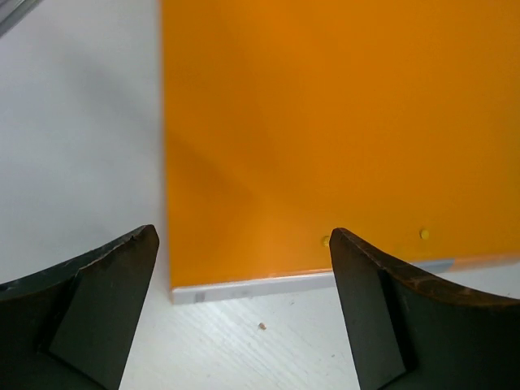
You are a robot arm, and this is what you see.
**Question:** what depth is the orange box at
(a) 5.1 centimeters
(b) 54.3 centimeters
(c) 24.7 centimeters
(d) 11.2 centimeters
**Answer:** (c)

